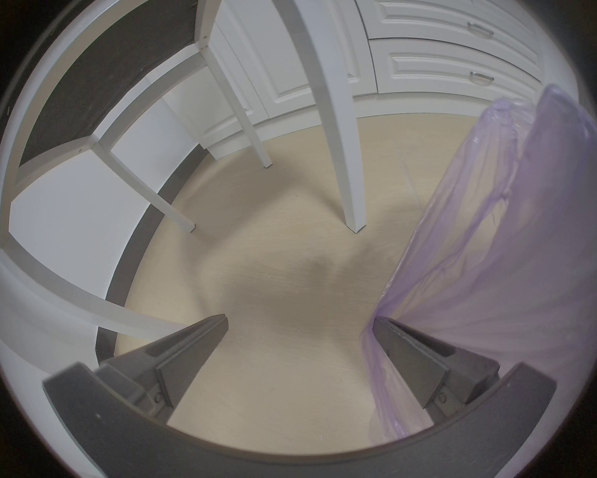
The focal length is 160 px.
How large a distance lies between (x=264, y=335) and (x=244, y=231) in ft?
0.764

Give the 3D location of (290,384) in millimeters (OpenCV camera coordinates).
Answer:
(-10, 202, 178)

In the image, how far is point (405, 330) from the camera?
0.218 ft

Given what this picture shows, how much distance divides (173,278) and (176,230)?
22.7 centimetres

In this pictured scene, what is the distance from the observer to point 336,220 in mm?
293

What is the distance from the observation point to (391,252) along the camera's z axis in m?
0.226

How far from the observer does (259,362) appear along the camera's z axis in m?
0.208

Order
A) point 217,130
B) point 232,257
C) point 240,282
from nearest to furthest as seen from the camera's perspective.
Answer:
point 240,282, point 232,257, point 217,130

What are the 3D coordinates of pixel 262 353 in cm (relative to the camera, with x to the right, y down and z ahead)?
(-5.5, 17.5, 21.5)

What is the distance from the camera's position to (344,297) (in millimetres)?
220

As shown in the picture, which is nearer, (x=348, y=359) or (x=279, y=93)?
(x=348, y=359)

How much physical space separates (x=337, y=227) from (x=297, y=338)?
0.641ft

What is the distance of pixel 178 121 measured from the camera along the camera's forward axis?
67.0cm

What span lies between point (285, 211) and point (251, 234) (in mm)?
93

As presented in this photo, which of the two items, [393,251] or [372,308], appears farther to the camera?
[393,251]

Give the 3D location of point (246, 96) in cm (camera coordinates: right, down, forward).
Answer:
(-19.1, -52.6, 45.1)

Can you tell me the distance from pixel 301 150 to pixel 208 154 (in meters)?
0.775

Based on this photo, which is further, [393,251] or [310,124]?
[310,124]

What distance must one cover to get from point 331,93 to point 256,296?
29.3 centimetres

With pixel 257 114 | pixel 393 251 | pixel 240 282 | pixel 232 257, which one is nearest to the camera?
pixel 393 251

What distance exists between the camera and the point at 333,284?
9.26 inches

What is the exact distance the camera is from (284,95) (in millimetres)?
444

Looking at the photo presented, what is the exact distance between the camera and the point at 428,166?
0.278 meters
